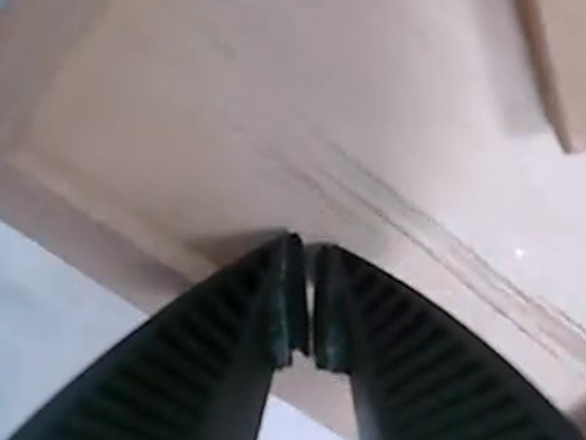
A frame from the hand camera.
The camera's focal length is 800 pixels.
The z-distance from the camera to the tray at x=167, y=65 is 4.7 in.
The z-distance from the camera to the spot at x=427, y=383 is 3.9 in.
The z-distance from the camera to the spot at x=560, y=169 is 4.8 in.
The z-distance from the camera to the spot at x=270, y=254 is 4.8 in.
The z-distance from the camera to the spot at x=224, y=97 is 4.7 in.
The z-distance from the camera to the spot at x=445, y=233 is 5.1 in.
